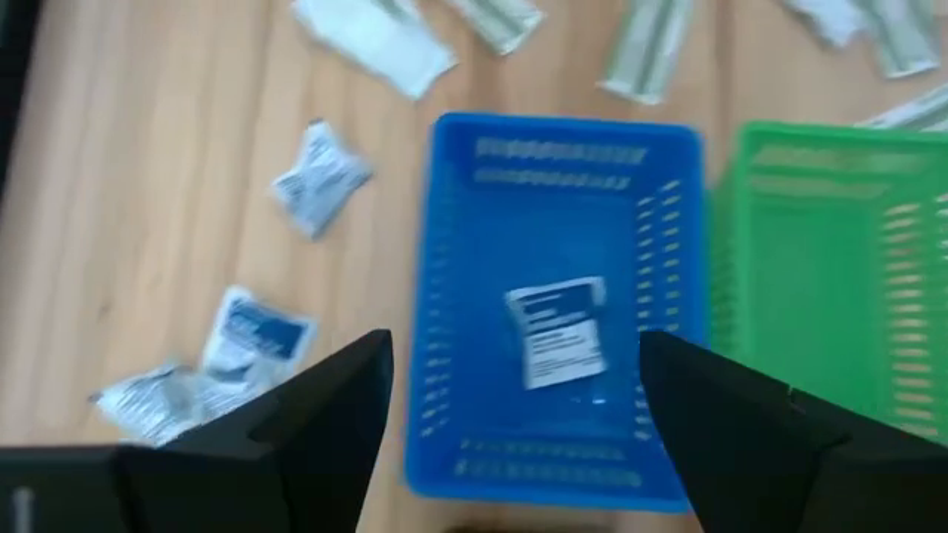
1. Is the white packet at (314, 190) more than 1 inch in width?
yes
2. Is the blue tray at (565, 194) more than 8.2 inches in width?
no
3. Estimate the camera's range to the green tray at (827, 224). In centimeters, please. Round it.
approximately 25 centimeters
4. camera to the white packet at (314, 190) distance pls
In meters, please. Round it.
approximately 0.25 meters
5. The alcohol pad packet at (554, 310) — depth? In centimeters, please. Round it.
approximately 24 centimeters
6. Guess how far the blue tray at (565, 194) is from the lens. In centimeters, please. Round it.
approximately 25 centimeters
